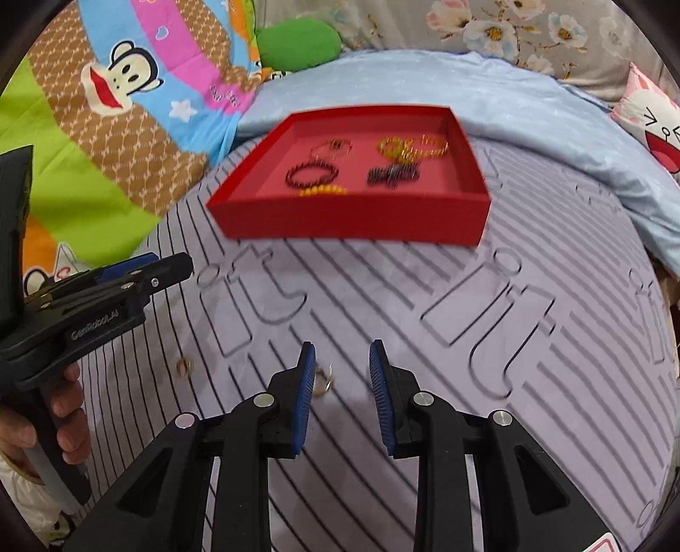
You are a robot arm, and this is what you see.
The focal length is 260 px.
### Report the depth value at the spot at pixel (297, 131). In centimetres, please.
I'd estimate 36.6 centimetres.

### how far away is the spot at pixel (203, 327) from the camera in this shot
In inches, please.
It's 7.8 inches away.

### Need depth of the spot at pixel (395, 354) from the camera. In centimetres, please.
The depth is 16.1 centimetres.

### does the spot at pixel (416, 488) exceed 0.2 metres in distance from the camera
No.

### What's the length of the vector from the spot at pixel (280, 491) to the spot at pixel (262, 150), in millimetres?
About 346 millimetres, straight-line.

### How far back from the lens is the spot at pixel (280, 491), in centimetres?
Depth: 12.0 centimetres.

